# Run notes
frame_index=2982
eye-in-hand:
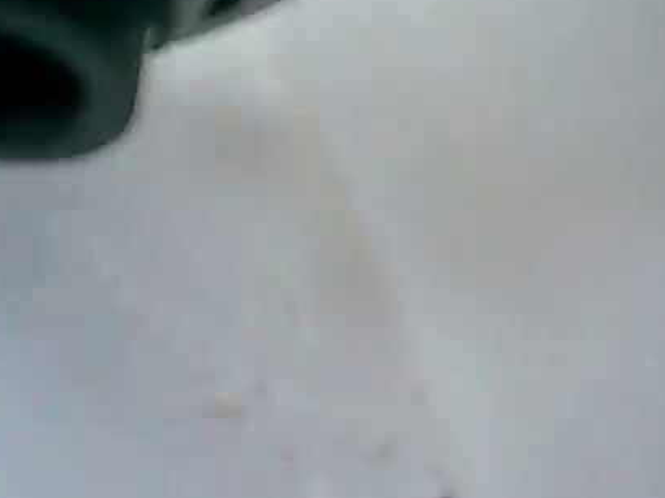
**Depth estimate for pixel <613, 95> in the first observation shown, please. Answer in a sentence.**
The estimated depth of pixel <613, 95> in the first observation shown from the camera is 5.7 inches.

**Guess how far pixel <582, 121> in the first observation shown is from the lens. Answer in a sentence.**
Pixel <582, 121> in the first observation shown has a depth from the camera of 5.8 inches.

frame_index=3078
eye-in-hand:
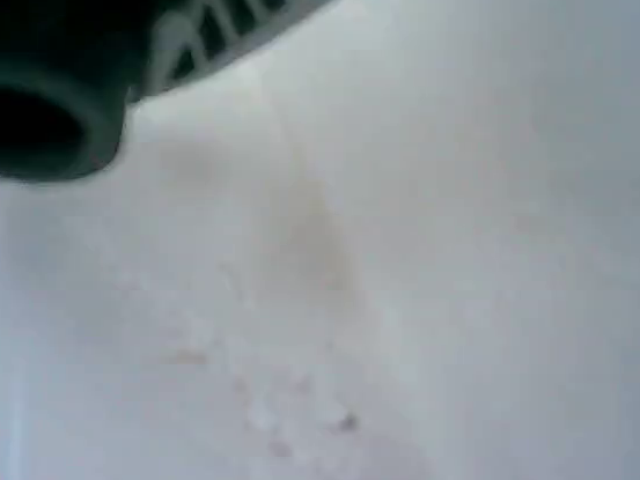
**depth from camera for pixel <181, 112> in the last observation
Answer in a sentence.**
The z-distance from the camera to pixel <181, 112> in the last observation is 6.1 inches.

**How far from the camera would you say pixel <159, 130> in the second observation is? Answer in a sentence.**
Along the camera's viewing axis, pixel <159, 130> in the second observation is 6.1 inches out.

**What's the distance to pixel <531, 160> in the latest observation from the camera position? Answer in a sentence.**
From the lens, pixel <531, 160> in the latest observation is about 5.9 inches away.

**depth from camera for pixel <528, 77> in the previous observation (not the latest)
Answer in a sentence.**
The estimated depth of pixel <528, 77> in the previous observation (not the latest) from the camera is 5.7 inches.

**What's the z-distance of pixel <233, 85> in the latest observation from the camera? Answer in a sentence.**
Pixel <233, 85> in the latest observation is at a depth of 5.9 inches.

